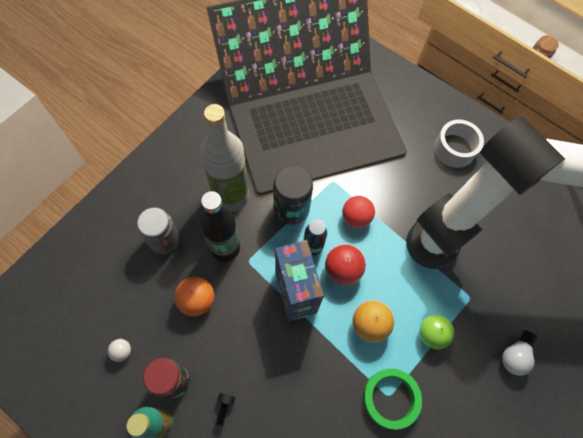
In this picture, how far from the camera is the ball at 118,350?
[1] 305.4 centimeters
[2] 161.8 centimeters
[3] 45.5 centimeters
[4] 85.8 centimeters
4
In this picture, how far from the camera is the bulb at 520,354?
[1] 142.2 centimeters
[2] 86.4 centimeters
2
In this picture, how far from the camera is the bottle at 219,228?
[1] 82.2 centimeters
[2] 48.4 centimeters
[3] 28.5 centimeters
1
In this picture, how far from the camera is point 255,326?
[1] 92.0 centimeters
[2] 161.3 centimeters
[3] 52.5 centimeters
[4] 29.9 centimeters
1
In this picture, how far from the camera is point 230,30?
[1] 159.3 centimeters
[2] 40.3 centimeters
[3] 63.7 centimeters
[4] 100.7 centimeters
4
In this picture, how far from the camera is point 355,94?
[1] 242.0 centimeters
[2] 111.5 centimeters
[3] 525.0 centimeters
2
